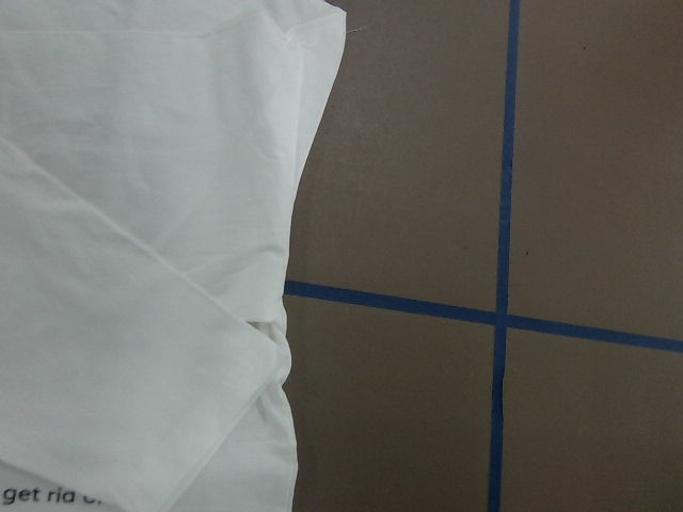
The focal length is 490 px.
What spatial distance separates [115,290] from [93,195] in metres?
0.063

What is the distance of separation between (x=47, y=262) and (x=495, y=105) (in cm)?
35.5

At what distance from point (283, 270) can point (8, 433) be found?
0.593 feet

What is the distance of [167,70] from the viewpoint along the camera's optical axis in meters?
0.344

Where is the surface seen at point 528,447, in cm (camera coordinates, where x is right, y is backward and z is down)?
(13.6, -36.1, 14.1)

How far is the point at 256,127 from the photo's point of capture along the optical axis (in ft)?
1.149

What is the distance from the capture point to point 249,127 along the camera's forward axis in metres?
0.349

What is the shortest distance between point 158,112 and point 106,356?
164 millimetres

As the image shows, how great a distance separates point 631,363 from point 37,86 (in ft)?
1.582

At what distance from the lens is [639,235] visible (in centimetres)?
43.0

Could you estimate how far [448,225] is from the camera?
38.2 cm

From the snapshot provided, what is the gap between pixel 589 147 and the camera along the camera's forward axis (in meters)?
0.435

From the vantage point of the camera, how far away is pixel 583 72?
451mm

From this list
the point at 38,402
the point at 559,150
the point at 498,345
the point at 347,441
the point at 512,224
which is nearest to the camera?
the point at 38,402

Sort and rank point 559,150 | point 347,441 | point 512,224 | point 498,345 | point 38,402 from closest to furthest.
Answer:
1. point 38,402
2. point 347,441
3. point 498,345
4. point 512,224
5. point 559,150

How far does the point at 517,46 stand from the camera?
17.18 inches

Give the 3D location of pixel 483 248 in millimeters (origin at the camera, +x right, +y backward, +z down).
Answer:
(110, -386, -5)

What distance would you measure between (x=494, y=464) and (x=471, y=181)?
213mm

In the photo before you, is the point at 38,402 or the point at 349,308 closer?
the point at 38,402

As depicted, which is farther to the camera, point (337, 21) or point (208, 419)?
point (337, 21)

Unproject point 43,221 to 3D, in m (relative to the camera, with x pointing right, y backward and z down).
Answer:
(-0.184, -0.302, -0.020)

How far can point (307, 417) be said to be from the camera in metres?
0.325

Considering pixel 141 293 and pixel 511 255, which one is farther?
pixel 511 255
